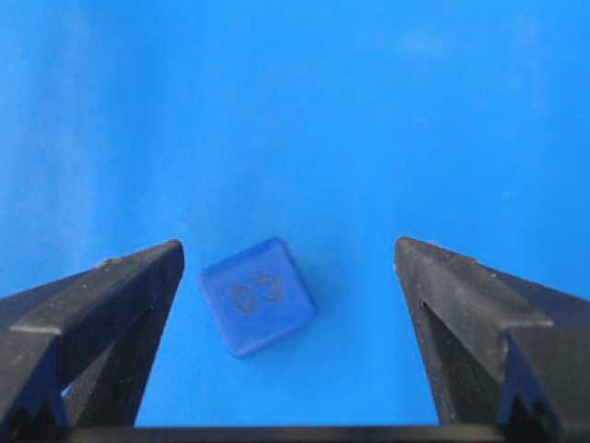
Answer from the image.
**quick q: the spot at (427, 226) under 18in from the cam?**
Yes

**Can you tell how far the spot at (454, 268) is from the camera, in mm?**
126mm

